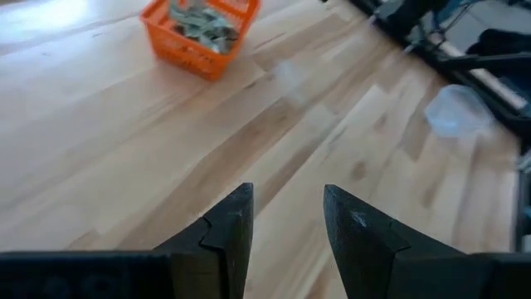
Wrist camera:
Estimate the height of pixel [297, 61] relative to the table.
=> about 0.0 inches
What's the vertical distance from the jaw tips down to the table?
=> about 6.9 inches
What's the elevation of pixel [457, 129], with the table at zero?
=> about 1.0 inches
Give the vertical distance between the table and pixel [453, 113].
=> about 1.5 inches
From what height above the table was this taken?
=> about 10.6 inches
